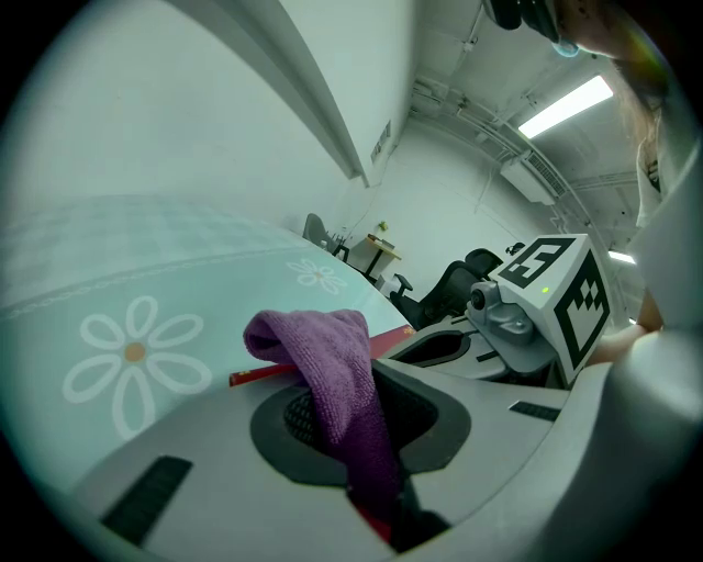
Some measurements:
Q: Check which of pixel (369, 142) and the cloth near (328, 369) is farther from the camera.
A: Pixel (369, 142).
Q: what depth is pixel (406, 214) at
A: 98.4 in.
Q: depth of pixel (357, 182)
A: 83.0 in.
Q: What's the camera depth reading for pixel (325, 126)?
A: 35.9 in.
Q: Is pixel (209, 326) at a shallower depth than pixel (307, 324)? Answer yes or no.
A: No.
